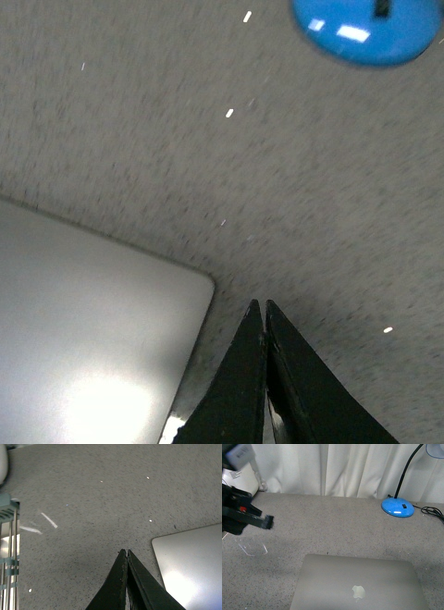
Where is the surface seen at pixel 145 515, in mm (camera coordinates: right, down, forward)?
(77, -30, 309)

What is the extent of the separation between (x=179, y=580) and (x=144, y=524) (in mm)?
126

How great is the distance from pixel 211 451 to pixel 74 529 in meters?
0.393

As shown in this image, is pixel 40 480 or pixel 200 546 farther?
pixel 40 480

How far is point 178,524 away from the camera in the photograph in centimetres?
29.6

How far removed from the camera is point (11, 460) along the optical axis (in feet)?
1.322

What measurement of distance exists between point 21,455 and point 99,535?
35.1cm

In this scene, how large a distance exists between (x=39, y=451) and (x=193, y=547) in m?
0.480

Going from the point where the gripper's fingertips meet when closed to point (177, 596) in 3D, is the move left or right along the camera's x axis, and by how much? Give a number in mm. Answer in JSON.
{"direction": "right", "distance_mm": 110}

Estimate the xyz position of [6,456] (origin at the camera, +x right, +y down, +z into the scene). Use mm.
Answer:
(-280, -195, 368)

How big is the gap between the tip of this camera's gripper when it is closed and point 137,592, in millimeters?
36

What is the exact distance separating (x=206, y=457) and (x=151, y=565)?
30.7cm

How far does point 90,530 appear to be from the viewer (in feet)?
1.016

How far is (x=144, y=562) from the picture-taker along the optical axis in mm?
278

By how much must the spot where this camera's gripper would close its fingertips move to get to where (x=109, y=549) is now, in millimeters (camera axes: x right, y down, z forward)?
(-13, 24, 190)

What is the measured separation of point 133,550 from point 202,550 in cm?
13.6

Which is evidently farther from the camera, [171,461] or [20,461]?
[20,461]

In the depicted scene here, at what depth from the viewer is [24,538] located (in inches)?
12.57

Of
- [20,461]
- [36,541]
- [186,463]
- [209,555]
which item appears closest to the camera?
[209,555]

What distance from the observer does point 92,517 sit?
0.319 meters

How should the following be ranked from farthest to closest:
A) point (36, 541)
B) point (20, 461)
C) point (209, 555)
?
point (20, 461) > point (36, 541) > point (209, 555)

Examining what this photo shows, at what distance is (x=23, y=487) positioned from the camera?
1.206ft

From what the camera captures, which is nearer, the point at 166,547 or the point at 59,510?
the point at 166,547

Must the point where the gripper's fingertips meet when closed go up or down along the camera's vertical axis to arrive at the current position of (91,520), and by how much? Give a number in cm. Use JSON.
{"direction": "up", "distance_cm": 3.8}

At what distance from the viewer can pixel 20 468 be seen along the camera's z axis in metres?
0.390

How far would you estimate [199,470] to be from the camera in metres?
0.335

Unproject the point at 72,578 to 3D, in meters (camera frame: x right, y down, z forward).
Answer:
(-0.078, 0.101, 0.280)
